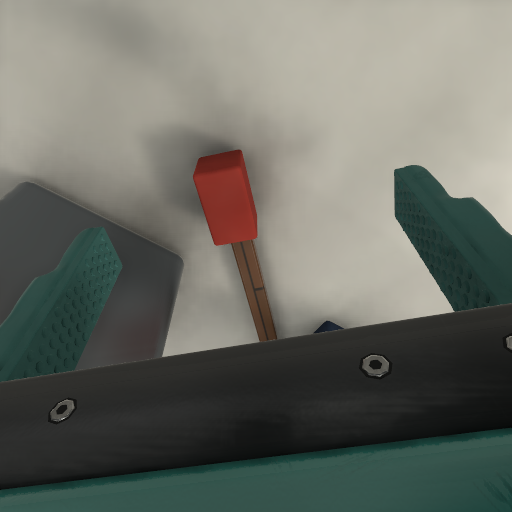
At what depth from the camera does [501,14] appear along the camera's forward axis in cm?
19.0

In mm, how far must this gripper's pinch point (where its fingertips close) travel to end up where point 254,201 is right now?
95

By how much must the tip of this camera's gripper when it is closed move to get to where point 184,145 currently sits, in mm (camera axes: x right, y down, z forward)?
(-38, -50, 72)

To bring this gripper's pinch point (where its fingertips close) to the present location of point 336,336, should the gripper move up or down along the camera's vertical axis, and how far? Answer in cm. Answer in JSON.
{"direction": "down", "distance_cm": 2.7}

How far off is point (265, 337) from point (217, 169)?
144 millimetres

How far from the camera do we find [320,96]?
0.21 metres

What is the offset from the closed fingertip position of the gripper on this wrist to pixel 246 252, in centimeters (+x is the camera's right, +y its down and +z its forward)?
(-0.3, 1.1, 10.0)

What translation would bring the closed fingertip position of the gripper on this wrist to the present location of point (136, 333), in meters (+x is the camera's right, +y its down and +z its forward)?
(-0.056, 0.052, 0.041)

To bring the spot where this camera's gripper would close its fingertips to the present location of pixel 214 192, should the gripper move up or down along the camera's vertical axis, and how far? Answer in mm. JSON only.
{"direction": "up", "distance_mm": 20}

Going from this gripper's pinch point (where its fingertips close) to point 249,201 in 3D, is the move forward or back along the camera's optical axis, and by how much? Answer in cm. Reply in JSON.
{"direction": "forward", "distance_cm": 6.1}

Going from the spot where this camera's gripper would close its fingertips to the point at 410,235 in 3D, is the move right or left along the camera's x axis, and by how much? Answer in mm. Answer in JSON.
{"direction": "right", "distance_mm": 56}

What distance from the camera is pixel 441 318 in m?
0.06

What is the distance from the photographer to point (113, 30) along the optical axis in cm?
19.2

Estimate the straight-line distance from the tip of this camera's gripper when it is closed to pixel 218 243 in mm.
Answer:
76

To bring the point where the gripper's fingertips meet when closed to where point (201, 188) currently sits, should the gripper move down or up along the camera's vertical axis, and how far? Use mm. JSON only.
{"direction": "up", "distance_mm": 22}

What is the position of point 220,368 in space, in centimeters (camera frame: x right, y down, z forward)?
(-0.6, 1.8, 6.4)

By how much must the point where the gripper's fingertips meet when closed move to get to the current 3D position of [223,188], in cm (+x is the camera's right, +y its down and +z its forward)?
(-1.4, -2.2, 5.4)

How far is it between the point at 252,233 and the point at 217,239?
0.067 feet

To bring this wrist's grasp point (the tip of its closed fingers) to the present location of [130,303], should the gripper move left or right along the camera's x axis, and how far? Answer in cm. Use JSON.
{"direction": "left", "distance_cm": 6.3}

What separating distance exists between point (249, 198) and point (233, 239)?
0.084 feet
